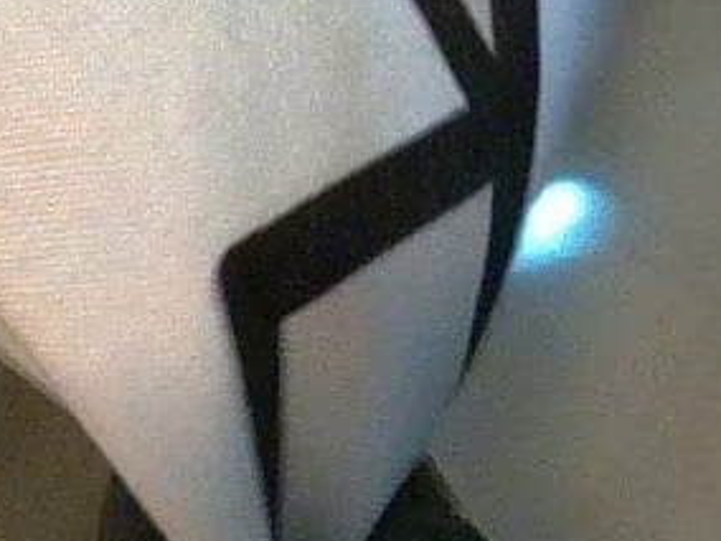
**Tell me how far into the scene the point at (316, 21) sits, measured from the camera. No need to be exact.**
0.07 m

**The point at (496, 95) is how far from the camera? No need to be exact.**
0.07 m

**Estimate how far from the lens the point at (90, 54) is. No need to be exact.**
0.06 m

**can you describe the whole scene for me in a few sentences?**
a pale, slightly curved surface with bold black angular lines fills most of the left and middle of the view. to its right is a plain grey-beige area with a bright bluish-white spot of light near the edge of the pale surface. there are some dark shapes along the bottom, and the whole image is soft and grainy, so it's hard to say what the object is.

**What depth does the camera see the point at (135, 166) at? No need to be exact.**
0.06 m

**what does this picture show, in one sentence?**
it's a blurry close-up of a pale, off-white surface with thick black angled lines on it, next to a greyish background with a bright bluish-white glowing spot.

